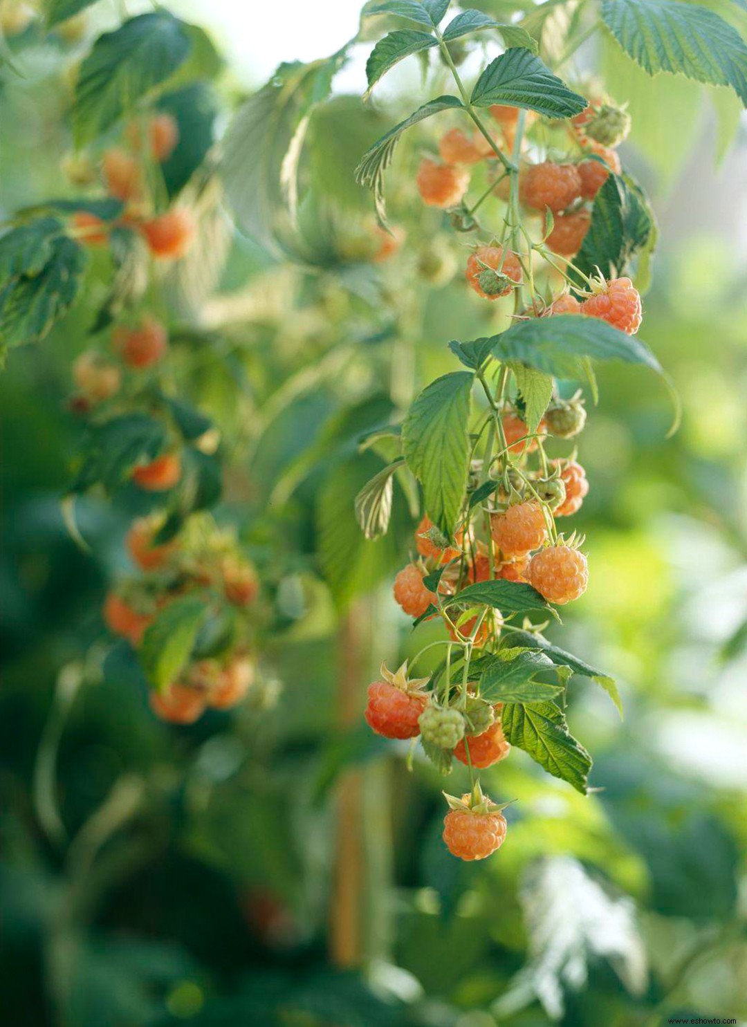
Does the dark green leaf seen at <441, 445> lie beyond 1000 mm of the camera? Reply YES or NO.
NO
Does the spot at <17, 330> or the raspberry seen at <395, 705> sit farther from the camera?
the spot at <17, 330>
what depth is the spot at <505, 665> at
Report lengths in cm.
approx. 49.6 cm
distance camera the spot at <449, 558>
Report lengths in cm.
approx. 54.1 cm
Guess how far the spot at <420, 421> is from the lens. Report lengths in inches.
approx. 20.1 in
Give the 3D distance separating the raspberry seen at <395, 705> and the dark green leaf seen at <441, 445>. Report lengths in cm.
approx. 9.0 cm
